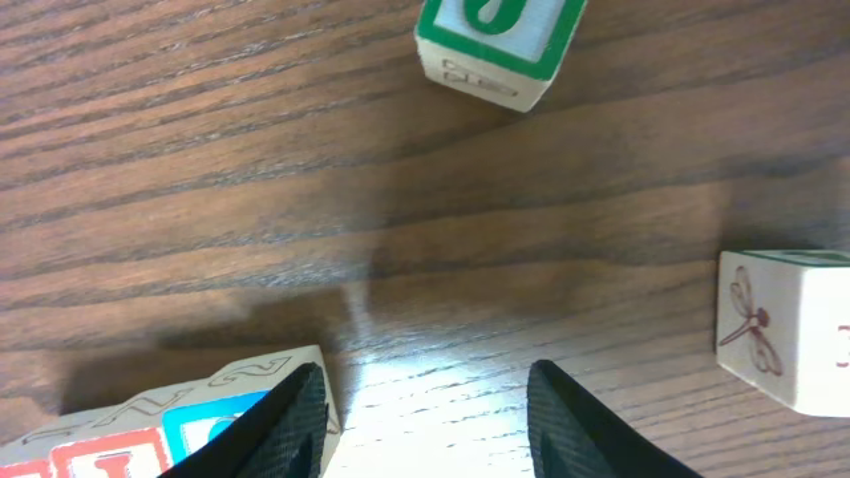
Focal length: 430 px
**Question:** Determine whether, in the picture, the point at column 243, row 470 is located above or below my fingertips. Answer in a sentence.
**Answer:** The point at column 243, row 470 appears below the fingertips in the picture.

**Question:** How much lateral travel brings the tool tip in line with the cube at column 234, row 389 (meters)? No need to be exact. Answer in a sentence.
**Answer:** The arm's lateral step to align the jaws with the cube at column 234, row 389 is 0.04 meters left.

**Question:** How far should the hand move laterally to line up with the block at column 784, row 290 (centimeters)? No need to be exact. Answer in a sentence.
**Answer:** For the fingers to line up with the block at column 784, row 290, the hand should shift 8 centimeters right.

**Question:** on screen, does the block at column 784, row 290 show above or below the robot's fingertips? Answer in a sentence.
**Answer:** In the photo, the block at column 784, row 290 is above the robot's fingertips.

